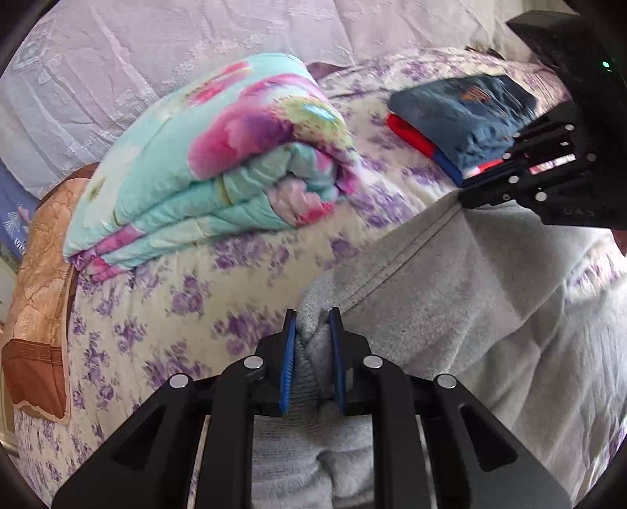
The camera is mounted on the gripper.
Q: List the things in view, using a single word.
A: Laundry
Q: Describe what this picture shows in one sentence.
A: Black robot grippers are handling a grey garment on a bed with a purple-flowered cover, with a folded colourful blanket and a small stack of folded clothes behind it.
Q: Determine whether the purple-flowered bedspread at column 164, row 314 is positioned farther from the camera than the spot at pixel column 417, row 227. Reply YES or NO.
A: YES
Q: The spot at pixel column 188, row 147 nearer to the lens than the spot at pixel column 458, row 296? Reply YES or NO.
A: NO
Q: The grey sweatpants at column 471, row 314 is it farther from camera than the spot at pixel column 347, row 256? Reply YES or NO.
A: NO
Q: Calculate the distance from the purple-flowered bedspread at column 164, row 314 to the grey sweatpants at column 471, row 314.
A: around 26.8 cm
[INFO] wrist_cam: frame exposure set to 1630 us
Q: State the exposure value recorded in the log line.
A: The exposure was set to 1630 us.
